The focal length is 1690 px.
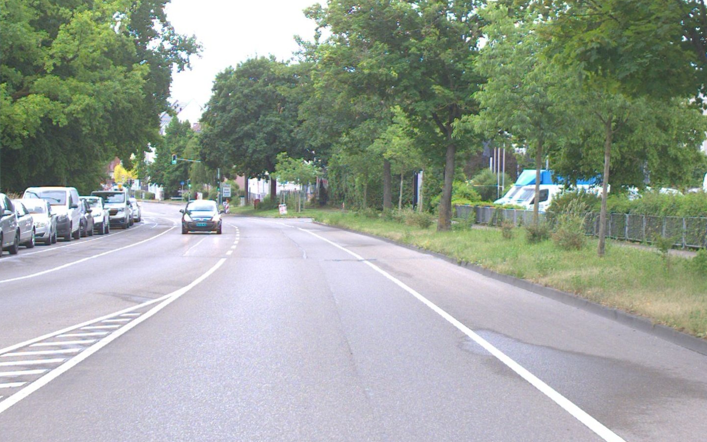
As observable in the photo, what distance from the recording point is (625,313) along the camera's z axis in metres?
21.1

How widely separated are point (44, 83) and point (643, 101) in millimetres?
55811

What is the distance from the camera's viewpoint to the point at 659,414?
12.3 meters

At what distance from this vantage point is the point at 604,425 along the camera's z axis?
11634mm

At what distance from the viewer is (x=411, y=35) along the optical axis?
59434 millimetres

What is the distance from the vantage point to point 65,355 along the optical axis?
631 inches

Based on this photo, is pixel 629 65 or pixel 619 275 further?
pixel 619 275

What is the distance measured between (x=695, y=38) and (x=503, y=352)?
9.21 meters

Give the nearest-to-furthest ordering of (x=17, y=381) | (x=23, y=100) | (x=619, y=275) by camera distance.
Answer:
(x=17, y=381) → (x=619, y=275) → (x=23, y=100)

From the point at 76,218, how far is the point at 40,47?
21275 mm

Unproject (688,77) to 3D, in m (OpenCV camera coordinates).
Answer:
(4.87, -2.07, 24.65)

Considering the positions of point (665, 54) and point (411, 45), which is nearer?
point (665, 54)

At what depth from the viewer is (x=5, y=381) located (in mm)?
13945

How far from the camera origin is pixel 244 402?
42.3 ft

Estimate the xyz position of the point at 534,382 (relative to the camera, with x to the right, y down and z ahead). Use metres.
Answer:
(1.51, 1.34, 14.16)

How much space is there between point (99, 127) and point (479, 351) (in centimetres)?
6065

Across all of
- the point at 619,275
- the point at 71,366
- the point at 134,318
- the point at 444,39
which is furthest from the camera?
the point at 444,39

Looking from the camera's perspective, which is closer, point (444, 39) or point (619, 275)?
point (619, 275)

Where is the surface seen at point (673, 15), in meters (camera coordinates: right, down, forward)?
(4.43, -2.83, 23.43)

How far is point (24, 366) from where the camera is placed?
15074mm

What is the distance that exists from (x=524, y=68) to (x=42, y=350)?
978 inches

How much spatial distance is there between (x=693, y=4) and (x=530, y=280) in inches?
250

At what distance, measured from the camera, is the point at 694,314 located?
19121mm
